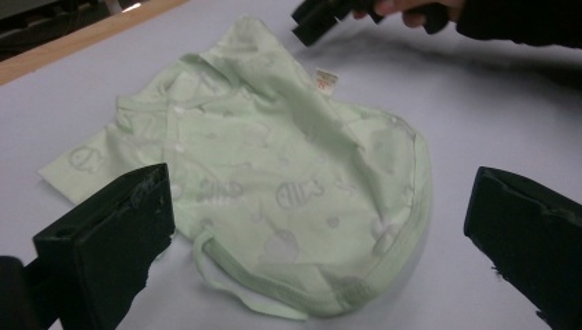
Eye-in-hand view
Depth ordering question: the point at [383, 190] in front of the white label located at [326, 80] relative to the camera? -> yes
